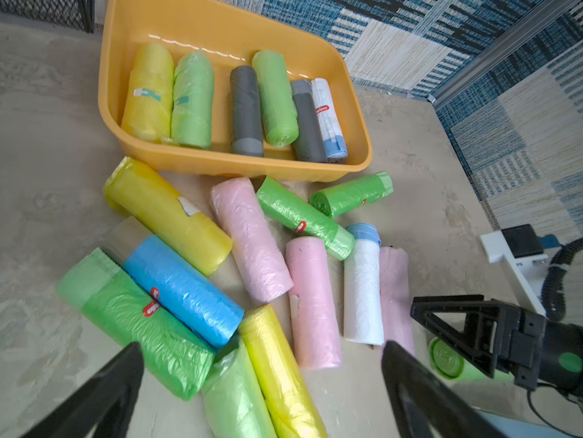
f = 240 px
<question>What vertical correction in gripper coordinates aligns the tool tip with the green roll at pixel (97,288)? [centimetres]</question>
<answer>5.6 cm down</answer>
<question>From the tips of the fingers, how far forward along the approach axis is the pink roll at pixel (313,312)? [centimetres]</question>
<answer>13.0 cm</answer>
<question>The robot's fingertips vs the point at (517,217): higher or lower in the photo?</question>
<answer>lower</answer>
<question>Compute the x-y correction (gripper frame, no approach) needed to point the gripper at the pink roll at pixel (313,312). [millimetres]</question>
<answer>54 mm to the right; 123 mm down</answer>
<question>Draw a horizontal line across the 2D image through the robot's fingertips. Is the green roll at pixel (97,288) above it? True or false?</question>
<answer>true</answer>
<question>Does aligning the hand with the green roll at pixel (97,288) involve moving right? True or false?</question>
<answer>false</answer>
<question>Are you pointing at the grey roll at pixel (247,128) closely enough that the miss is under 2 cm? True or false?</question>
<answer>false</answer>
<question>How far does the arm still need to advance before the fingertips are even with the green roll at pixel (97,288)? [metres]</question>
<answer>0.093 m</answer>
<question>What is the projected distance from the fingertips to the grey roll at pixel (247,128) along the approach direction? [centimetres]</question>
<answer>26.5 cm</answer>
